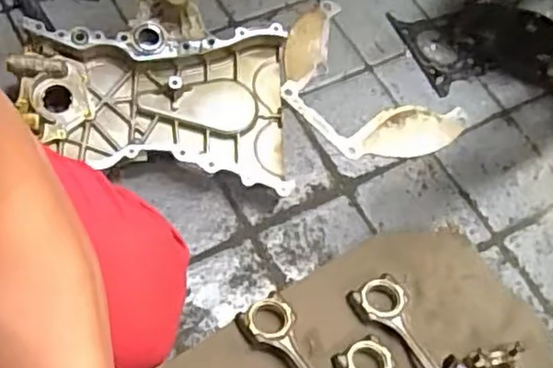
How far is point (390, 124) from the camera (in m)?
0.975
